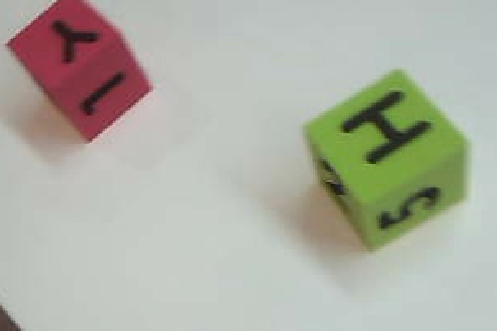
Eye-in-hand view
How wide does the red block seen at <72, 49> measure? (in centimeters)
6.9
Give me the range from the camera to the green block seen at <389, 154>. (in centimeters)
32.1
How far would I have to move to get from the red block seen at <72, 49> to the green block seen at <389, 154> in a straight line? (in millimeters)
181
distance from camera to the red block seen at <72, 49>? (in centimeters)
40.2
